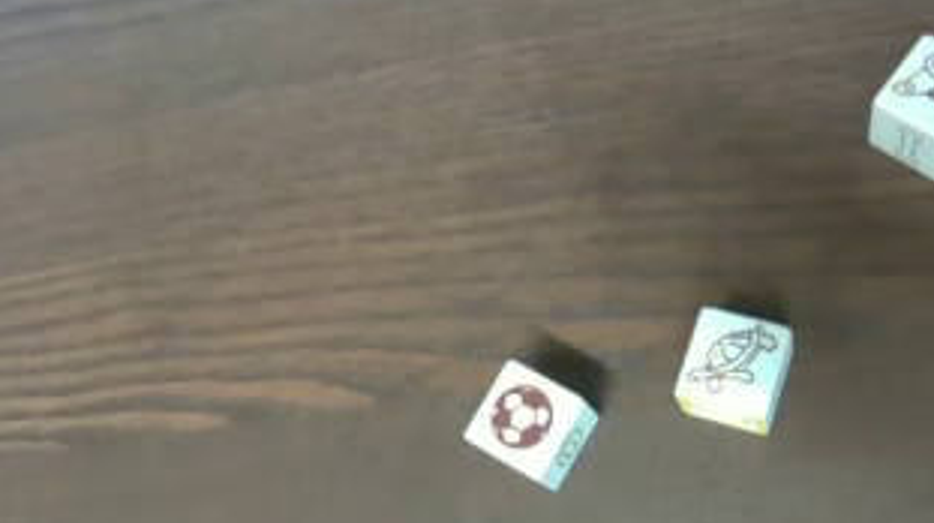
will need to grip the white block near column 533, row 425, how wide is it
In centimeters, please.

Roughly 3.6 cm

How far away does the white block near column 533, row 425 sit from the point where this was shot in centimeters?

Roughly 31.5 cm

